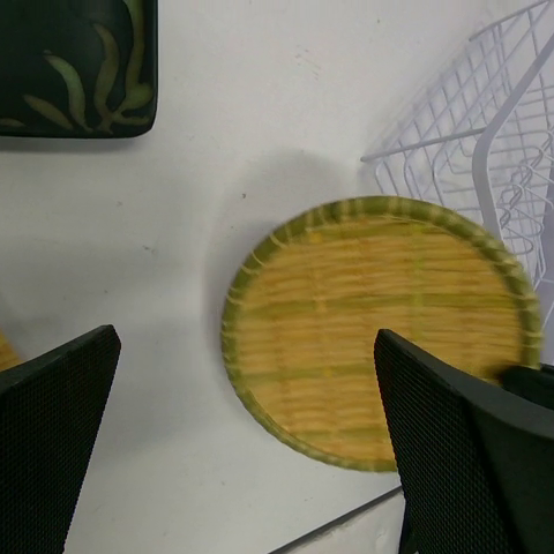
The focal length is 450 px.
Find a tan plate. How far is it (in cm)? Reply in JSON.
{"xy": [359, 266], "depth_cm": 24.2}
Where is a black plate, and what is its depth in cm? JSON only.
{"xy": [30, 68], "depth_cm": 19.3}
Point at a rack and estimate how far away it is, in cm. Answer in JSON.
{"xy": [518, 172], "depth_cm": 60.4}
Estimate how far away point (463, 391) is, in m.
0.091
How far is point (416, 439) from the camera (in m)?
0.108
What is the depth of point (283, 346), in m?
0.260
